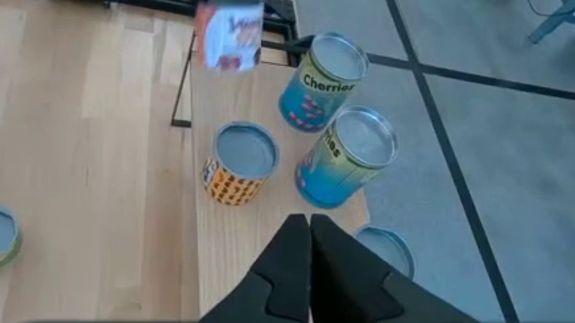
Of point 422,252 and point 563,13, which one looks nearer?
point 422,252

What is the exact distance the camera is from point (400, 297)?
6.7 cm

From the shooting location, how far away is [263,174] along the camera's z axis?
398 mm

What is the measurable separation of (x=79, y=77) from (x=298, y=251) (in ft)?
2.059

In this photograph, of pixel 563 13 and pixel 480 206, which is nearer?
pixel 480 206

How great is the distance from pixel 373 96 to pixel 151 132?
1.708 m

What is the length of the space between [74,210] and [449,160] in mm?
1943

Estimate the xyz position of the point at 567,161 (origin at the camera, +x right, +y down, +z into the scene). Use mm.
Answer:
(1592, 2, 2518)

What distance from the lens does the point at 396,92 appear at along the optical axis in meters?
2.257

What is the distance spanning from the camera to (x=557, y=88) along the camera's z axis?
2923 mm

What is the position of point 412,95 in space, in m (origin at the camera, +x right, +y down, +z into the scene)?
(0.653, -0.347, 2.300)

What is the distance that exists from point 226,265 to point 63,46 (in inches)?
17.97

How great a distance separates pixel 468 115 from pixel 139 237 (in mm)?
2243

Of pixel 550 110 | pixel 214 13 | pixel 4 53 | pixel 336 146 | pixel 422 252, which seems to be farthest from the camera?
pixel 550 110

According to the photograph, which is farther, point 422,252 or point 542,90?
point 542,90

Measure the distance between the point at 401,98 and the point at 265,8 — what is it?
155.7 cm

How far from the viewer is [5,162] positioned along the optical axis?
506 mm

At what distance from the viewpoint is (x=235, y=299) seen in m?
0.064

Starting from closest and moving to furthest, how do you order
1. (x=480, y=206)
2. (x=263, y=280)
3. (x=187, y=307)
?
(x=263, y=280), (x=187, y=307), (x=480, y=206)

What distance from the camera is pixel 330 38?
1.550ft

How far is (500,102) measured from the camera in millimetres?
2598

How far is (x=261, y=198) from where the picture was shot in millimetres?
449

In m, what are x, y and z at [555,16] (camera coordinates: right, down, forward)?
(1.919, -1.039, 3.178)
